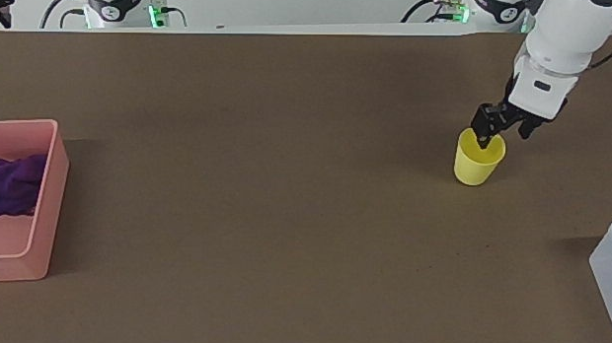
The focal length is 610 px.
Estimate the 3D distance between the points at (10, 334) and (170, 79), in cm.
52.7
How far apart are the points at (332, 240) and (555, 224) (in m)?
0.366
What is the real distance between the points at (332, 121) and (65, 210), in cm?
48.2
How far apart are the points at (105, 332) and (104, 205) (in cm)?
21.8
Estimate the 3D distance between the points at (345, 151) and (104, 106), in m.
0.456
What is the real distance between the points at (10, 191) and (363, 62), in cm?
67.6
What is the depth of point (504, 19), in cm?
130.1
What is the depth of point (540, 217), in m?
0.999
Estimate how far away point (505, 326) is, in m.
0.896
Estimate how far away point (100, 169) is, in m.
1.044
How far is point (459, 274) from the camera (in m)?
0.943
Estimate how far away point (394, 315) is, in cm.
90.2
